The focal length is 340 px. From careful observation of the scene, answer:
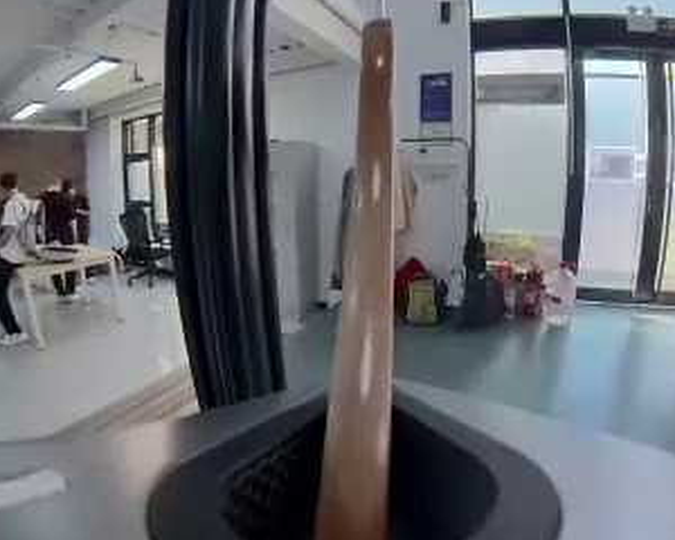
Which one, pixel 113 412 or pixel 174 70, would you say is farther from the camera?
pixel 113 412

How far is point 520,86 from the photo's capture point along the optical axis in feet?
8.108

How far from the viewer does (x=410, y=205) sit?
2.877 m

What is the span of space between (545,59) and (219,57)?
3346 millimetres

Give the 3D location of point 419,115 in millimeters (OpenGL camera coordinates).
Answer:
(717, 1361, -2747)

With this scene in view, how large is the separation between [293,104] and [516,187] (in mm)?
2392

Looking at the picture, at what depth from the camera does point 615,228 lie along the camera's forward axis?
2452 millimetres

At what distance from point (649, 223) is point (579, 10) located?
2047 millimetres

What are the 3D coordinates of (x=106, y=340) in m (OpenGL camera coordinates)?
(-2.122, -0.701, -2.905)

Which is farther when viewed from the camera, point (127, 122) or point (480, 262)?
point (127, 122)

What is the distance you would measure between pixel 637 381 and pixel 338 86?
134.88 inches

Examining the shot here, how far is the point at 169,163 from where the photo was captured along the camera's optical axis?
15.2cm

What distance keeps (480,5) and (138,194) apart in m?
5.573

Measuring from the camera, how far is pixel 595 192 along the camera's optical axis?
8.049 ft

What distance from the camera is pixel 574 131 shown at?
93.34 inches

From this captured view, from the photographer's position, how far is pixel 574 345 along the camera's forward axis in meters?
2.126

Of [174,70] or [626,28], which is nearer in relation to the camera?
[174,70]

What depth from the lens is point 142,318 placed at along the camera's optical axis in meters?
3.421

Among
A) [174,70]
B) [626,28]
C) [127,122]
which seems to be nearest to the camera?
[174,70]

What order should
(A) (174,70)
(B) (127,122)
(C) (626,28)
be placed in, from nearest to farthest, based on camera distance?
1. (A) (174,70)
2. (C) (626,28)
3. (B) (127,122)

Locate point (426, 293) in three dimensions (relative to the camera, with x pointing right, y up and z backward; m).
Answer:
(0.698, -0.198, -2.649)

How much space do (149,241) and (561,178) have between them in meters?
5.120

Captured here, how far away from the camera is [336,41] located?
241.8cm
